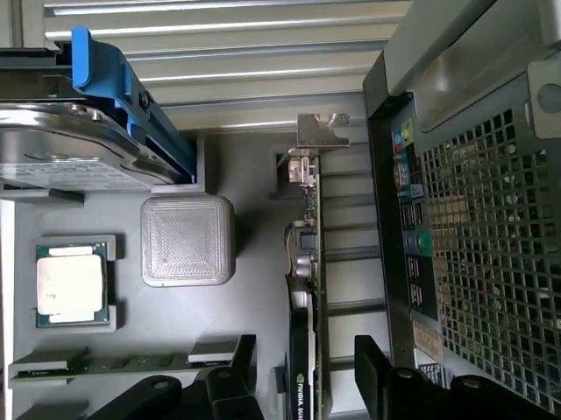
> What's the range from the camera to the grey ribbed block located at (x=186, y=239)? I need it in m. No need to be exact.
About 0.11 m.
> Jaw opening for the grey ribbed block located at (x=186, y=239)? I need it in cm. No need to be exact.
About 3 cm.
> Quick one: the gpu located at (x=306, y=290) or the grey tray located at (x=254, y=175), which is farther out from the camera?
The grey tray.
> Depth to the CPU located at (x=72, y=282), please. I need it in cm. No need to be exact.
About 22 cm.
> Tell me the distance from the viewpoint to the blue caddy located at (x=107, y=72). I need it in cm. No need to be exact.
About 10 cm.
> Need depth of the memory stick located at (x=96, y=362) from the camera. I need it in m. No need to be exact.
About 0.23 m.
